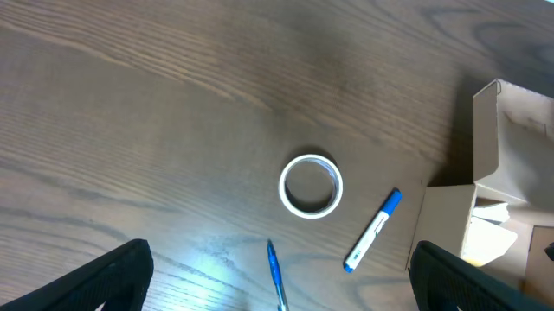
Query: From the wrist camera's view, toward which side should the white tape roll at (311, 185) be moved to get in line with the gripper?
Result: Left.
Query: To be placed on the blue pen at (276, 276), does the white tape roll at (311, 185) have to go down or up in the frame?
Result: Down.
